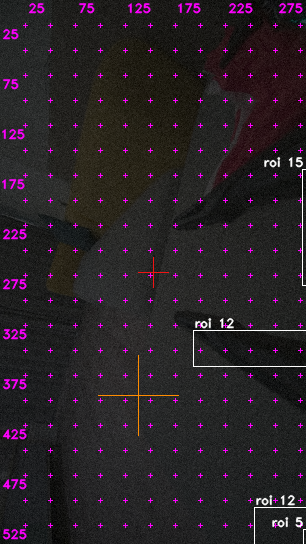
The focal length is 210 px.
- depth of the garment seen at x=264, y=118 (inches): 10
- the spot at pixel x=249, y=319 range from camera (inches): 10
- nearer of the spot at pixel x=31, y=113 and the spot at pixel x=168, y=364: spot at pixel x=168, y=364
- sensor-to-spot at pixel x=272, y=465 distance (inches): 7
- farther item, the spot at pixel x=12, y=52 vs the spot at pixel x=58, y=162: spot at pixel x=58, y=162
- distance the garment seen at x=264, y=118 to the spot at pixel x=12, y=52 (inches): 62
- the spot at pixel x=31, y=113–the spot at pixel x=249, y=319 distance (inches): 79
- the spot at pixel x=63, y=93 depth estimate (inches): 38
